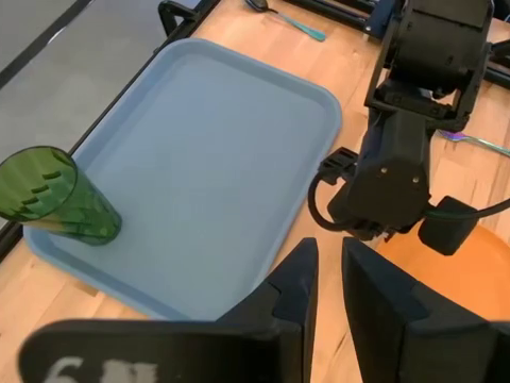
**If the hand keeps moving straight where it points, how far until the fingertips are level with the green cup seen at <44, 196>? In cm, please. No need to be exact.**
29 centimetres

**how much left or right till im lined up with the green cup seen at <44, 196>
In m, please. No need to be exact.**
0.32 metres to the left

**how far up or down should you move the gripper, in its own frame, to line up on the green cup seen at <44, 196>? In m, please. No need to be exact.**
0.09 metres down

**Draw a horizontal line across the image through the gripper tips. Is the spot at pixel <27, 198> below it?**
no

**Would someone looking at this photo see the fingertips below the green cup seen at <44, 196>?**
yes

